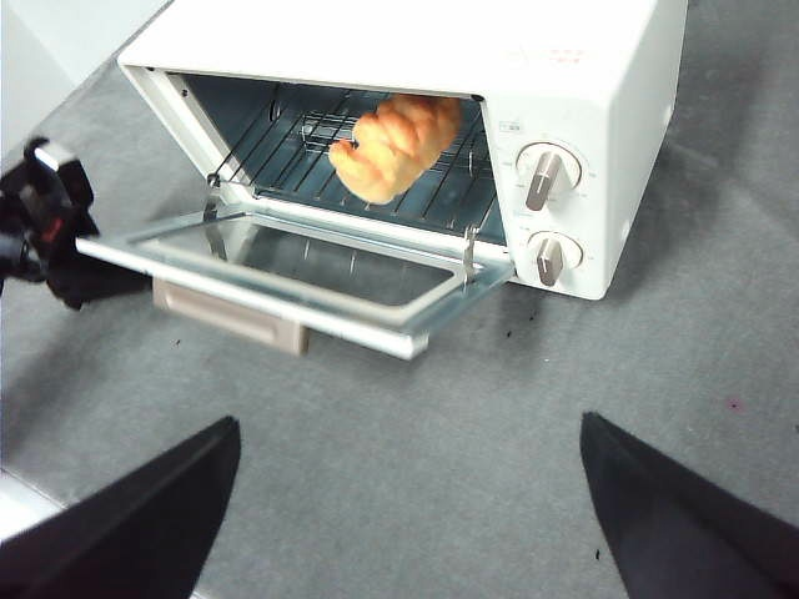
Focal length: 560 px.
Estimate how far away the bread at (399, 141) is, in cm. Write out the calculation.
Real size ≈ 5.3 cm
Opposite edges: (373, 112), (426, 170)
Size in the image = √((426 - 373)² + (170 - 112)²) = 79 px
Distance = focal length × real size / size in the image = 560 × 5.3 / 79 = 37.6 cm
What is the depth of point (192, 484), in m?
0.10
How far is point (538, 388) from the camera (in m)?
0.41
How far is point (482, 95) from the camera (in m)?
0.30
